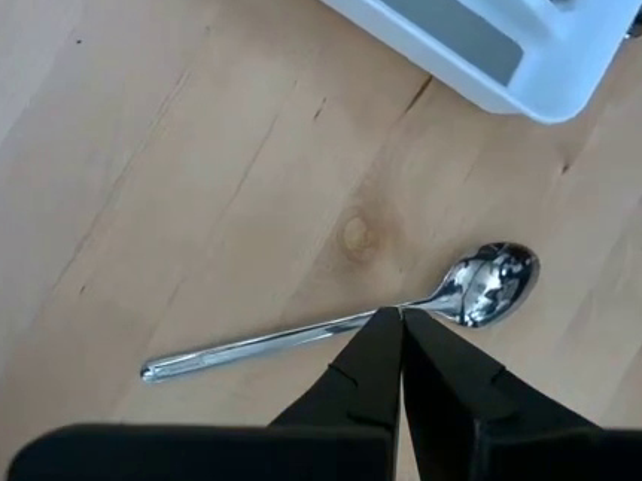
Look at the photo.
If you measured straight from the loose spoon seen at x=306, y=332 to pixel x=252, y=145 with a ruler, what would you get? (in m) 0.090 meters.
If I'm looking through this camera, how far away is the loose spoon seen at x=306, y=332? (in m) 0.228 meters.
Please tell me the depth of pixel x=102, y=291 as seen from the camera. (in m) 0.213 meters.
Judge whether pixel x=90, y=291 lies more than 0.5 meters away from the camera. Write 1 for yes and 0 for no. 0
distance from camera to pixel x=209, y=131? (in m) 0.217 meters.
